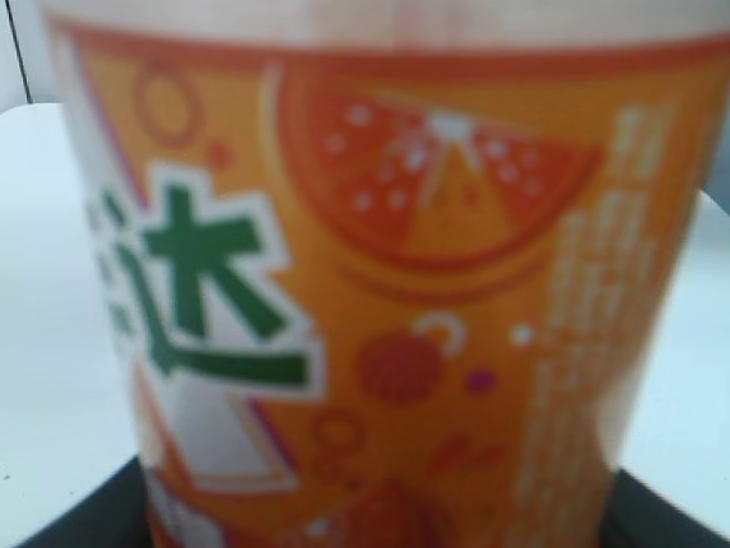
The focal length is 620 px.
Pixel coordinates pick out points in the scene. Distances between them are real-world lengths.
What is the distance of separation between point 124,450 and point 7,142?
0.385 meters

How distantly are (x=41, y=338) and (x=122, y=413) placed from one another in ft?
0.226

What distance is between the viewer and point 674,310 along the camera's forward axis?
312 mm

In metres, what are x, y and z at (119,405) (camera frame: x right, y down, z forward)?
(-0.095, 0.051, 0.244)

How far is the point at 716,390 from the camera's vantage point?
0.262 m

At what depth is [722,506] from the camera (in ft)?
0.696

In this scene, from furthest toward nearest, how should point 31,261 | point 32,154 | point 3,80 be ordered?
point 3,80, point 32,154, point 31,261

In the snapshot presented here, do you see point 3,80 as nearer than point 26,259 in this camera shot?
No

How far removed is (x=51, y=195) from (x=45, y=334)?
6.62 inches

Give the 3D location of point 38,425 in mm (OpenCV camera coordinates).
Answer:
(-121, 56, 233)

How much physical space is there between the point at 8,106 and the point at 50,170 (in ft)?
0.646

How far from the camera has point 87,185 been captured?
433 millimetres

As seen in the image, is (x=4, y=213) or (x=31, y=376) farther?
(x=4, y=213)

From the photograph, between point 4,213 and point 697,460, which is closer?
point 697,460

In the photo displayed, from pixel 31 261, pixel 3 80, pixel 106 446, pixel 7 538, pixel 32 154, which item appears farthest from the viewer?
pixel 3 80

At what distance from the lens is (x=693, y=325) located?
0.300 meters

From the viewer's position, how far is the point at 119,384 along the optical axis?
25.6 centimetres

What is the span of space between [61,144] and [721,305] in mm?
475

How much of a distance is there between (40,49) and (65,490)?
0.522 metres

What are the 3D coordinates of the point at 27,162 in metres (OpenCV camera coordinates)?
(-0.253, -0.084, 0.467)

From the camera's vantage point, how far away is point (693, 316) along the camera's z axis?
306 millimetres

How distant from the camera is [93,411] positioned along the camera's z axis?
9.46 inches

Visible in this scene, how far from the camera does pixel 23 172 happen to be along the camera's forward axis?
0.449 m
